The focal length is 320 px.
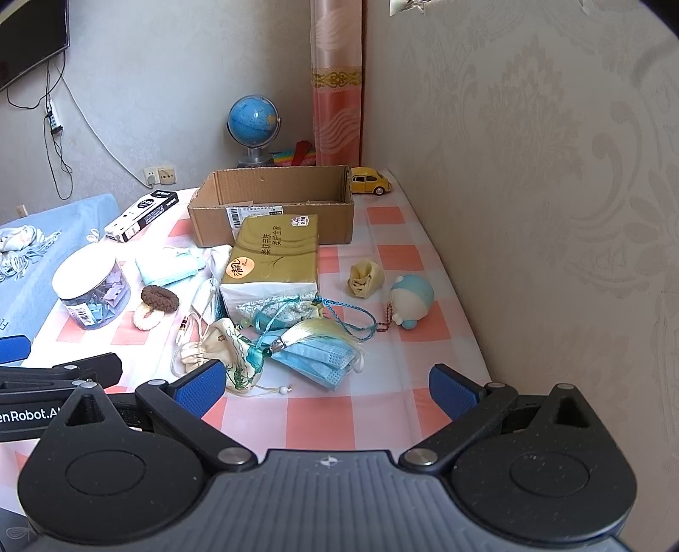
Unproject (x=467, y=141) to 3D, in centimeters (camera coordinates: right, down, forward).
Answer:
(15.8, -17.3, 31.1)

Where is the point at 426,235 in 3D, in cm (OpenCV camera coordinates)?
(14.3, -8.4, 45.8)

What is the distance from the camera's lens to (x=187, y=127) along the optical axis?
118.0 centimetres

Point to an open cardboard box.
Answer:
[276,204]

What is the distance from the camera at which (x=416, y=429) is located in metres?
0.239

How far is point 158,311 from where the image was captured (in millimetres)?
326

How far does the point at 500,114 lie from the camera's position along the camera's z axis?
0.237 metres

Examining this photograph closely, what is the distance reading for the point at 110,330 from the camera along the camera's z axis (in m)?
0.320

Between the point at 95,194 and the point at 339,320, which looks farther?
the point at 95,194

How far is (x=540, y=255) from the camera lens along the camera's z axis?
217mm

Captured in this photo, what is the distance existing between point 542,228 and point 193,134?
4.707 feet

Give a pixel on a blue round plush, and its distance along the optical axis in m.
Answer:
(411, 299), 0.304 m

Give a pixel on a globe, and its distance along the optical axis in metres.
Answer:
[253,123], 1.044 metres

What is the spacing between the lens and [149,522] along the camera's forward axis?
3.4cm

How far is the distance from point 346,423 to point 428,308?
0.142m

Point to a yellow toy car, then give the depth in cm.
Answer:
(369, 181), 54.3 cm

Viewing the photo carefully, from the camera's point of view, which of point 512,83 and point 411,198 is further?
point 411,198

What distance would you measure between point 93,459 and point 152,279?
14.05 inches

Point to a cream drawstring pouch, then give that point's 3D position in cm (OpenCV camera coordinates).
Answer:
(220,346), at (-9.8, 4.9, 26.7)

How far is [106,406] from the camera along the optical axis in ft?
0.208

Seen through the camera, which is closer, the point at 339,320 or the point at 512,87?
the point at 512,87

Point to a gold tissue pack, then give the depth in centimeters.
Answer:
(273, 259), 31.3 centimeters

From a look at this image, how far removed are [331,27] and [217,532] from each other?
39.78 inches
